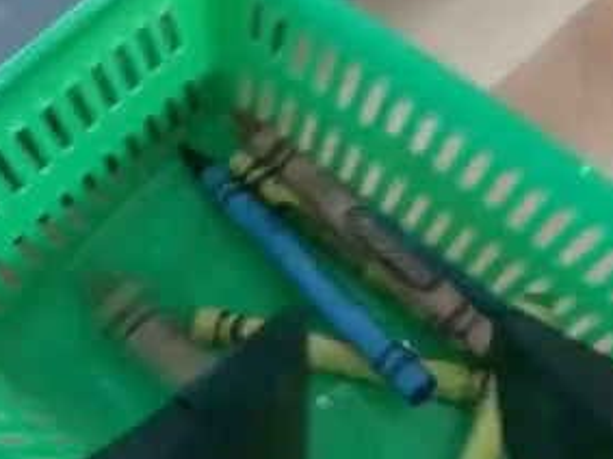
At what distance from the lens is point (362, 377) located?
165mm

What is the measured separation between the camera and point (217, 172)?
6.97 inches

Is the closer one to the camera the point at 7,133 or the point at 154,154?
the point at 7,133

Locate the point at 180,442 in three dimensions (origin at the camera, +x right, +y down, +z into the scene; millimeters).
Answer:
(-11, 20, 65)

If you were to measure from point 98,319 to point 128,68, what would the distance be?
0.192 ft

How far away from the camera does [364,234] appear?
17.4cm

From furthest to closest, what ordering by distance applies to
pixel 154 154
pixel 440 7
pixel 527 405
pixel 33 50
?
pixel 440 7 → pixel 154 154 → pixel 33 50 → pixel 527 405

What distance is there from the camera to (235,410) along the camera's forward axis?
0.072m

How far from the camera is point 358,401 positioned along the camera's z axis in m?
0.166

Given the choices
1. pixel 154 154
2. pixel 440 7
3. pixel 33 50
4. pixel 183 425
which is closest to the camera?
pixel 183 425

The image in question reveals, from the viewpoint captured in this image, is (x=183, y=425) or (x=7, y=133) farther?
(x=7, y=133)

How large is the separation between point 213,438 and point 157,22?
0.110 meters

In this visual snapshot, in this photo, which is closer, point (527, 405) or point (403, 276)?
point (527, 405)

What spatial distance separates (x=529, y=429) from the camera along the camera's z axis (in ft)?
0.291

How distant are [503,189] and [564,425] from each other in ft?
0.259

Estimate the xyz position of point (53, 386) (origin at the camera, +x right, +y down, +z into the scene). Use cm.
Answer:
(-5.7, 3.5, 16.1)

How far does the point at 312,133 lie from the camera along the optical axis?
0.174 m

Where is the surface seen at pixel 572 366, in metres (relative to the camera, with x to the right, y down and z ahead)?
(0.032, 0.016, 0.083)

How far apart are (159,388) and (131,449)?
10.2cm

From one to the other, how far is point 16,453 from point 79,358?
0.165 ft

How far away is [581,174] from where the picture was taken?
0.134 meters

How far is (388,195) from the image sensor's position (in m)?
0.174
